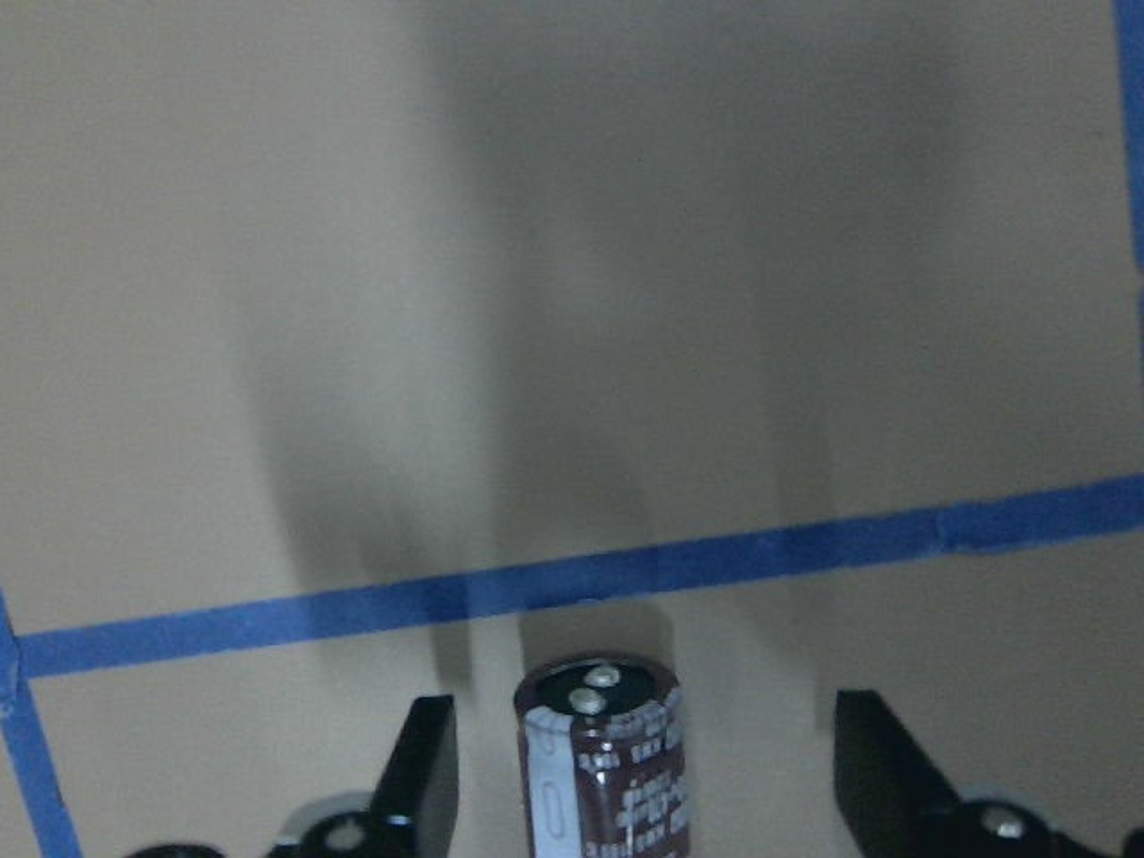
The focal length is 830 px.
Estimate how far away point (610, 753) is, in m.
0.137
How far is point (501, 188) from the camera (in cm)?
15.2
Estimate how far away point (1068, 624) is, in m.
0.156
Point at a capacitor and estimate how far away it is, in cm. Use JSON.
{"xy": [597, 714], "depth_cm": 14.0}
